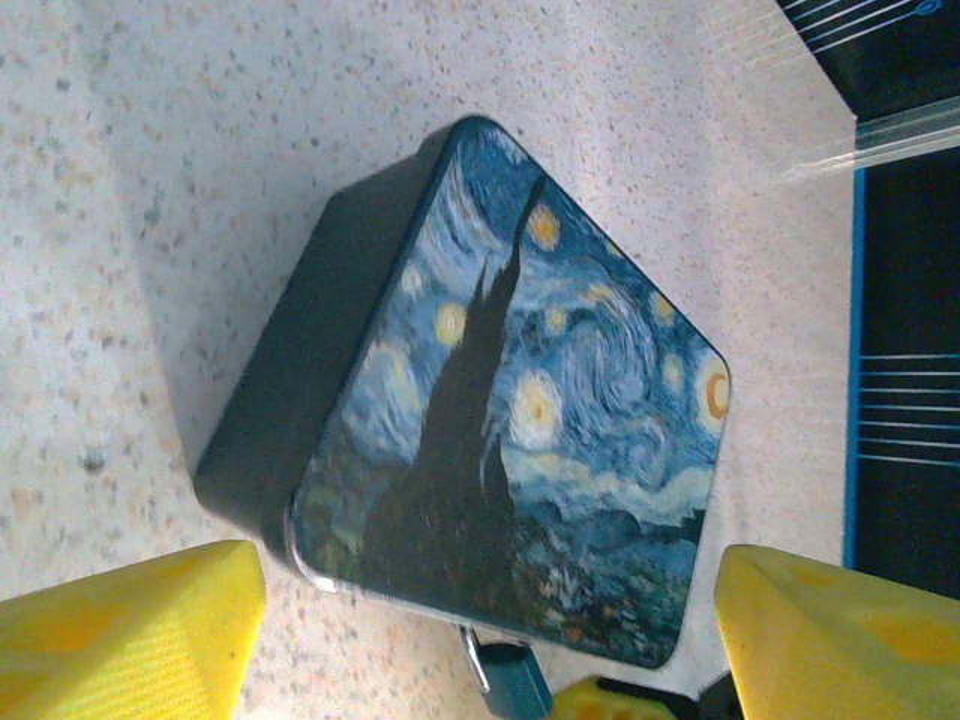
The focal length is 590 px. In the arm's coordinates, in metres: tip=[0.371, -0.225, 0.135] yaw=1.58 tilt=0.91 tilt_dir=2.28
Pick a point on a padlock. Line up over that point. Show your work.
Padlock: pixel (521, 683)
Going straight down, the gripper lands at: (337, 525)
Offset right in the picture: about 0.087 m
Offset up in the picture: about -0.071 m
Picture right, in the arm's axes = (cos(yaw), sin(yaw)) = (cos(1.58), sin(1.58)) = (-0.009, 1.000)
Picture up, in the arm's axes = (-sin(yaw), cos(yaw)) = (-1.000, -0.009)
Move = offset right * picture right + offset up * picture up = 0.087 * (-0.009, 1.000) + (-0.071) * (-1.000, -0.009) = (0.070, 0.088) m
Target = tip + move = (0.371, -0.225) + (0.070, 0.088) = (0.441, -0.137) m
Length of the move = sqrt(0.070^2 + 0.088^2) = 0.112 m
Lined up before moving (within 0.02 m)? 0.112 >= 0.02, so no
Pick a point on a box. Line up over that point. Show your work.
Box: pixel (510, 390)
Going straight down, the gripper lands at: (337, 525)
Offset right in the picture: about 0.053 m
Offset up in the picture: about 0.031 m
Picture right, in the arm's axes = (cos(yaw), sin(yaw)) = (cos(1.58), sin(1.58)) = (-0.009, 1.000)
Picture up, in the arm's axes = (-sin(yaw), cos(yaw)) = (-1.000, -0.009)
Move = offset right * picture right + offset up * picture up = 0.053 * (-0.009, 1.000) + 0.031 * (-1.000, -0.009) = (-0.031, 0.053) m
Target = tip + move = (0.371, -0.225) + (-0.031, 0.053) = (0.340, -0.172) m
Length of the move = sqrt((-0.031)^2 + 0.053^2) = 0.061 m
Lined up before moving (within 0.02 m)? 0.061 >= 0.02, so no
